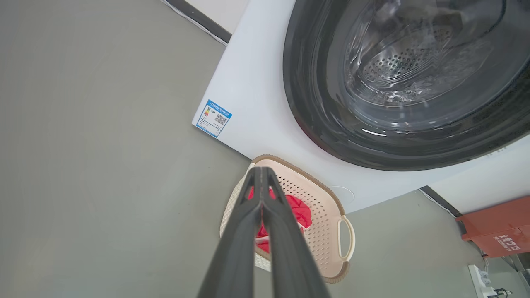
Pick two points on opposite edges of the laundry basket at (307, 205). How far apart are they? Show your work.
Real size ≈ 29.6 cm
Endpoints: (274, 156), (348, 265)
Size in pixels = √((348 - 274)² + (265 - 156)²) = 132 px
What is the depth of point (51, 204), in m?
0.332
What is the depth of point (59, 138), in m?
0.388
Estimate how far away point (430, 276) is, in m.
0.764
